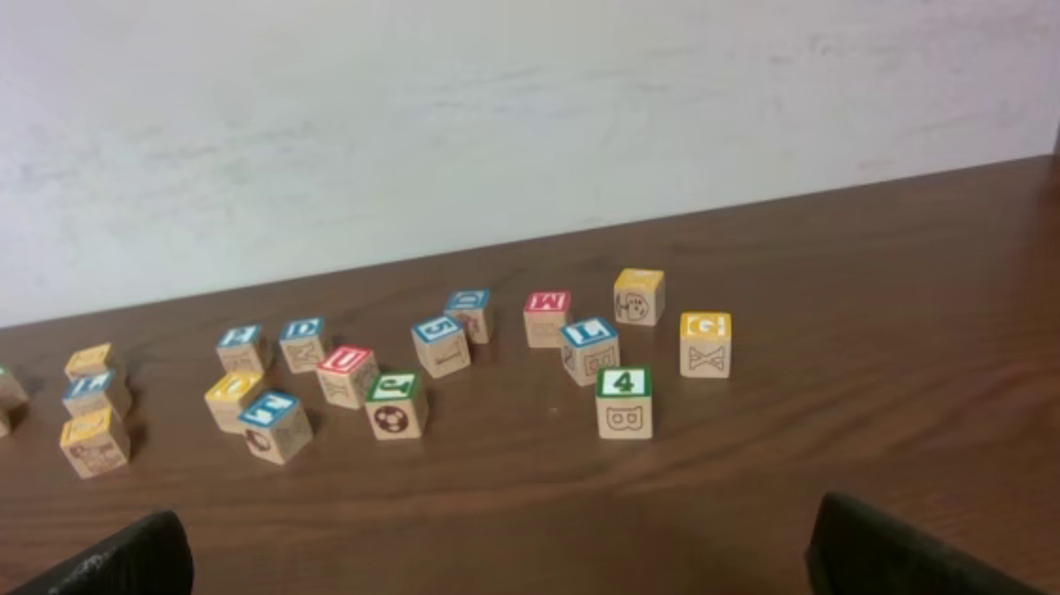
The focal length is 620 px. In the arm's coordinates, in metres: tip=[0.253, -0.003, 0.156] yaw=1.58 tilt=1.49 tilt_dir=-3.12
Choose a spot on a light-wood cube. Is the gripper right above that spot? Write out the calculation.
Light-wood cube: pixel (705, 359)
Going straight down, the gripper lands: below the image
Offset right in the image ≈ 0.110 m
Offset up in the image ≈ 0.260 m
Image right, in the arm's axes = (cos(yaw), sin(yaw)) = (cos(1.58), sin(1.58)) = (-0.009, 1.000)
Image up, in the arm's axes = (-sin(yaw), cos(yaw)) = (-1.000, -0.009)
Move = offset right × image right + offset up × image up = 0.110 × (-0.009, 1.000) + 0.260 × (-1.000, -0.009) = (-0.261, 0.108) m
Target = tip + move = (0.253, -0.003) + (-0.261, 0.108) = (-0.008, 0.105) m
Distance to move = √((-0.261)² + 0.108²) = 0.282 m
Lined up (within 0.02 m)? 0.282 ≥ 0.02, so no
